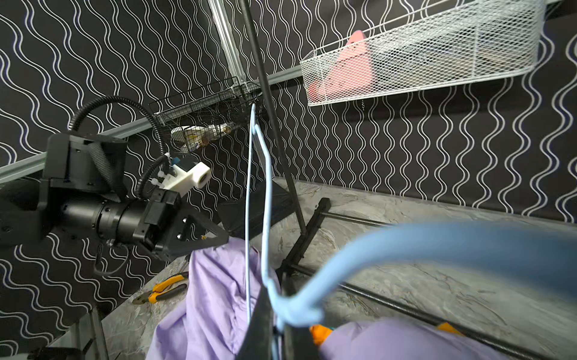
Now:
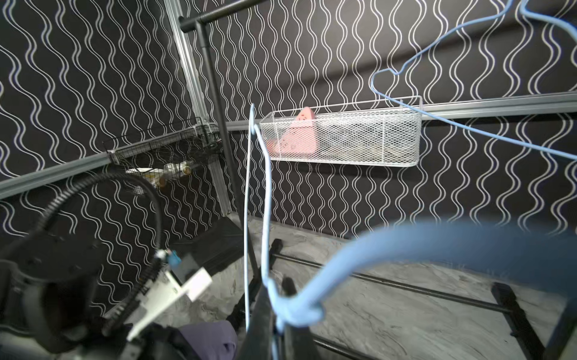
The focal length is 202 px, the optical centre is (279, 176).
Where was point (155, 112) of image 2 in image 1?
[193, 73]
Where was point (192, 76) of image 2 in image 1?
[225, 32]
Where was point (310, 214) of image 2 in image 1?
[362, 171]
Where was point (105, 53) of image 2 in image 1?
[141, 12]
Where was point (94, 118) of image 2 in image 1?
[139, 81]
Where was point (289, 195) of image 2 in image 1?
[336, 151]
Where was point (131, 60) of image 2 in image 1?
[165, 19]
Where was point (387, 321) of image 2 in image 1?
[474, 284]
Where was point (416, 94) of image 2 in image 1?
out of view
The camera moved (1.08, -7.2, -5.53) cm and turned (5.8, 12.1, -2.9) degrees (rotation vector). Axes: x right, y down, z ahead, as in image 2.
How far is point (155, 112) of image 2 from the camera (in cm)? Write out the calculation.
Same point in image 1: (193, 73)
Lens distortion: small, but non-square pixels can throw off triangulation
Depth ≈ 71.3 cm
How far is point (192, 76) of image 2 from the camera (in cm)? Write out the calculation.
Same point in image 1: (225, 32)
Lens distortion: small, but non-square pixels can throw off triangulation
Depth ≈ 79.6 cm
